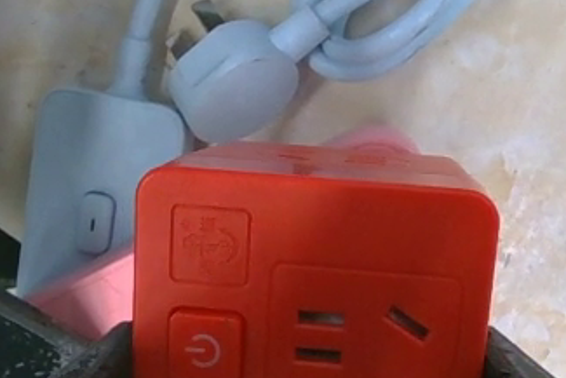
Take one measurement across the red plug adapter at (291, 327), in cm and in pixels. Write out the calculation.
True size ≈ 5.6 cm
Endpoints: (135, 312), (485, 346)
Size in pixels = √((485 - 135)² + (346 - 312)²) = 352 px
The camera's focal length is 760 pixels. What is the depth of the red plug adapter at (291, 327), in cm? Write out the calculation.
Distance = focal length × true size / size in pixels = 760 × 5.6 / 352 = 12.1 cm
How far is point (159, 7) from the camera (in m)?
0.238
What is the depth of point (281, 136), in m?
0.247
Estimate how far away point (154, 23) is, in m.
0.239
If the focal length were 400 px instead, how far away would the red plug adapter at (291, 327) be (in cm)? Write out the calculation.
Distance = focal length × true size / size in pixels = 400 × 5.6 / 352 = 6.4 cm
